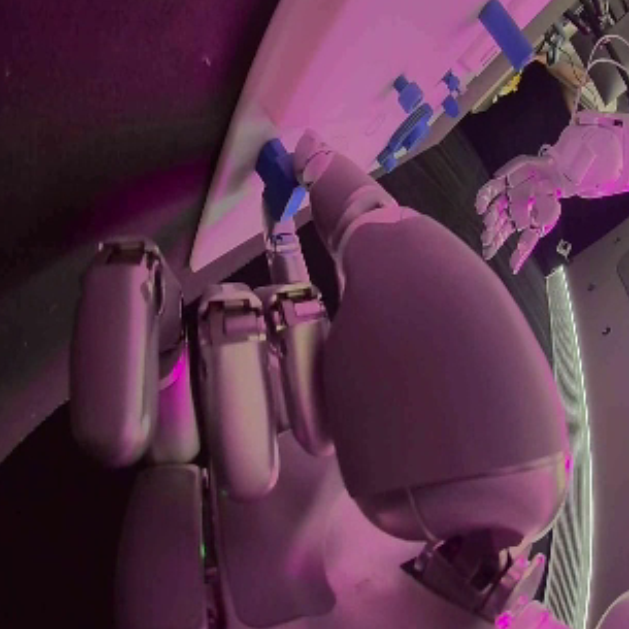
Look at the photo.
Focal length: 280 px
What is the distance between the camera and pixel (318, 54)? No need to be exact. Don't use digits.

three inches

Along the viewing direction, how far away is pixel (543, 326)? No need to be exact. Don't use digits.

seventy-one inches

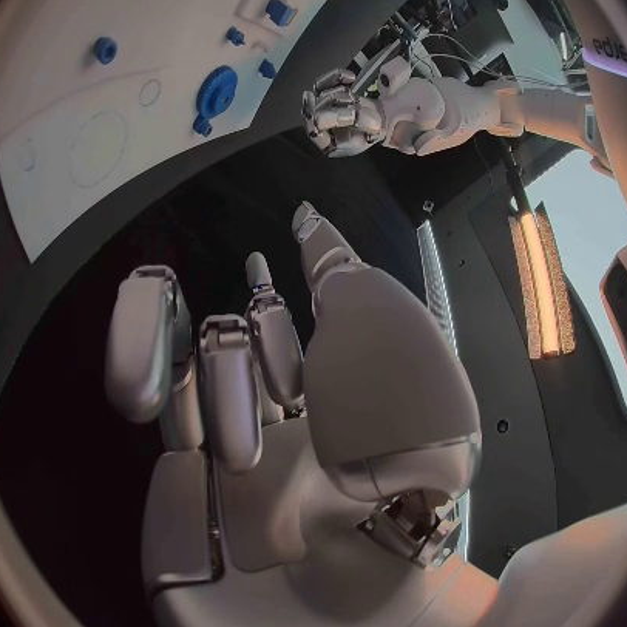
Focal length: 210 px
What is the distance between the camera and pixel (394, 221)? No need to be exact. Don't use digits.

eighty-three inches

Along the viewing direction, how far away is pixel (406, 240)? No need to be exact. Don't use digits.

eighty-seven inches

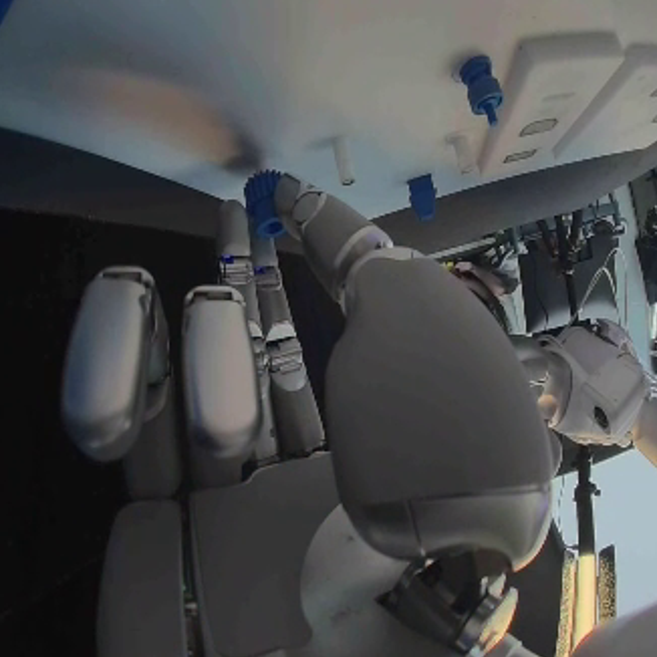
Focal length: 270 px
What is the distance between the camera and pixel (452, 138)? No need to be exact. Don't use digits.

five inches

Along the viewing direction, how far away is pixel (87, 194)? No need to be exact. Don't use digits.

four inches

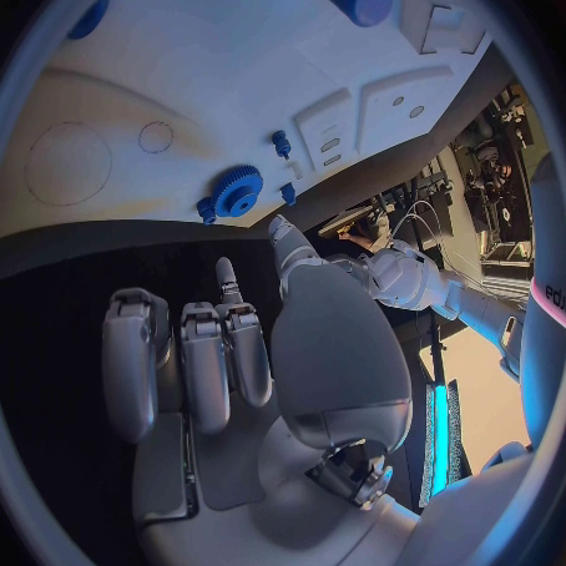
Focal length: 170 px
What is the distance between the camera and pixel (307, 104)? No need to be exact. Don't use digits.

four inches

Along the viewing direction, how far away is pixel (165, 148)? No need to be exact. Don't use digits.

three inches

